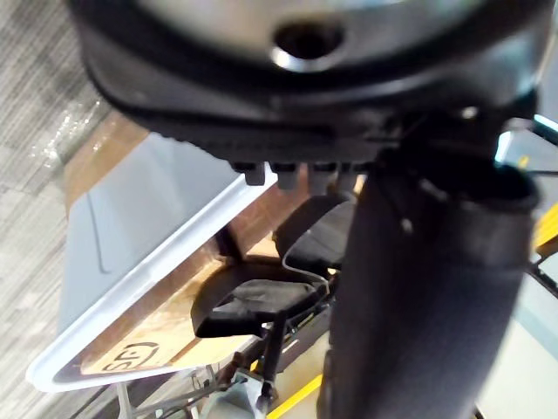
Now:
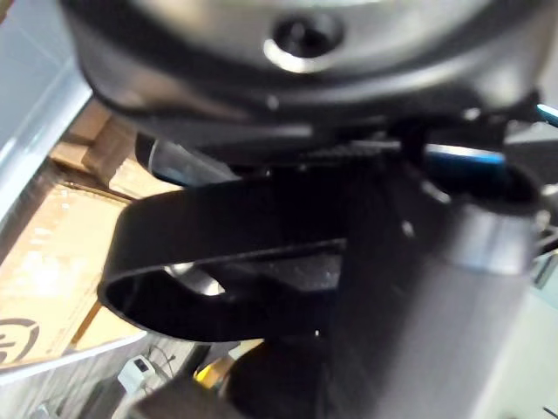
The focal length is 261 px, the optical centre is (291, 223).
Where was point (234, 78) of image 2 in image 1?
moved
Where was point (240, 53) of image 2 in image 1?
moved
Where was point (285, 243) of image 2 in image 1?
moved
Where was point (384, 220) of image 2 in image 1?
on the gripper
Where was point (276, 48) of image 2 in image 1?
moved
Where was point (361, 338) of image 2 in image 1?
on the gripper
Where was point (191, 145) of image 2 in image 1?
on the gripper
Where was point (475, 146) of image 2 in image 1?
moved
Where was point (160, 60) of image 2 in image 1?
on the gripper
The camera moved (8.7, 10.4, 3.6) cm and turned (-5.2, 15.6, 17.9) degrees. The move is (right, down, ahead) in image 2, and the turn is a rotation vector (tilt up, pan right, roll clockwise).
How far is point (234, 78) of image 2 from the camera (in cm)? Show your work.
Same point in image 1: it moved, so can't triangulate
Estimated depth ≈ 4.8 cm
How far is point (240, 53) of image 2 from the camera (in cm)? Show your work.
Same point in image 1: it moved, so can't triangulate
Estimated depth ≈ 4.5 cm
